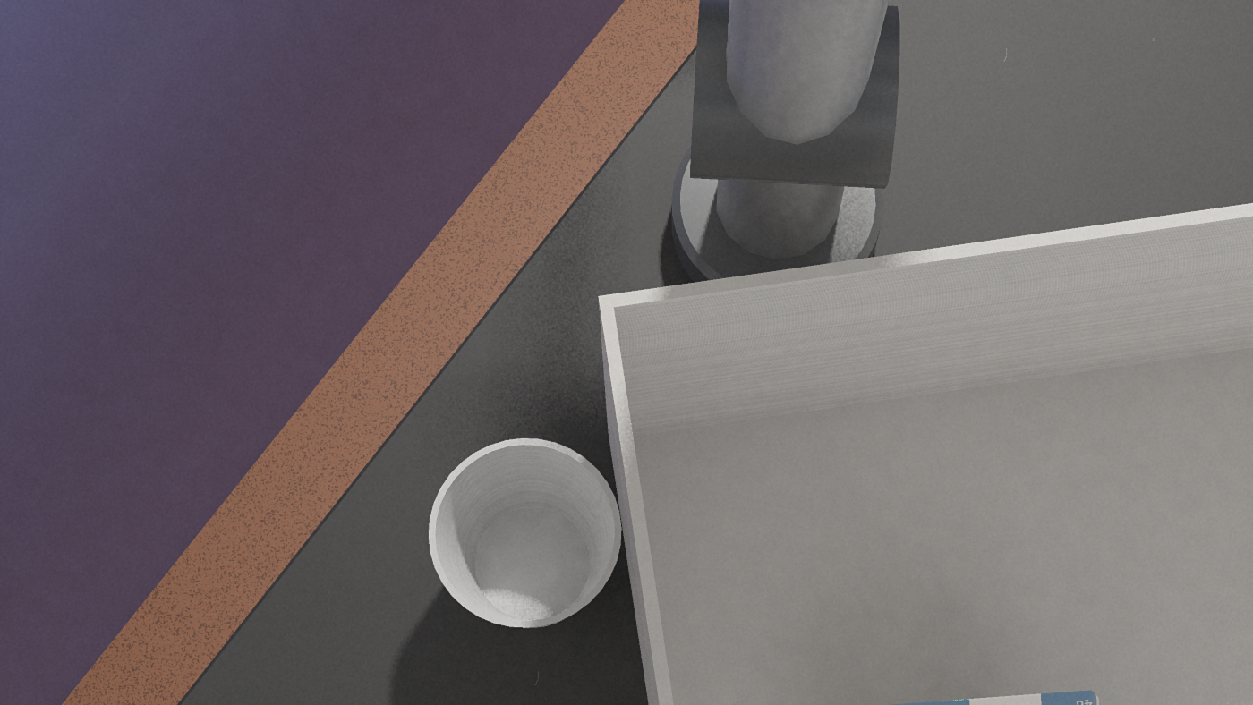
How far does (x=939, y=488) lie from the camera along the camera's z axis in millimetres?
1209

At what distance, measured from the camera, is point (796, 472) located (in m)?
1.212

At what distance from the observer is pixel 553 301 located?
4.069ft

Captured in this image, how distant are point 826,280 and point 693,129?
90 mm

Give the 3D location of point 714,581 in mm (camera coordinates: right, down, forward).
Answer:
(42, 109, 1198)

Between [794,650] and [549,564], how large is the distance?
12.3 cm

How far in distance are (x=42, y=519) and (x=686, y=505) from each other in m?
0.550

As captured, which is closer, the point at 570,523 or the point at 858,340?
the point at 858,340

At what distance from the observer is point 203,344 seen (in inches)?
65.01

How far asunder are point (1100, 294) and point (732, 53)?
210mm

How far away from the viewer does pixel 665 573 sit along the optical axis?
119.9 centimetres

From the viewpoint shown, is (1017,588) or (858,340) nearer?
(858,340)

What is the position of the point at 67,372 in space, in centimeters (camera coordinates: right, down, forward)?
(-32.6, 1.2, 147.4)

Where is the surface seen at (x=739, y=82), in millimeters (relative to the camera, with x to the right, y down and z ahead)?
(46, -108, 1017)

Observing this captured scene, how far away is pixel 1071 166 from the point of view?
1.257 m

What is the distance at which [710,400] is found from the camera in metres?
1.172

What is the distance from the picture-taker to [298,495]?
6.270 feet

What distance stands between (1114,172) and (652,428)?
0.267 metres

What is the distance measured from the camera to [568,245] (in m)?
1.248

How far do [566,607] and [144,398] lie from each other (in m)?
0.514
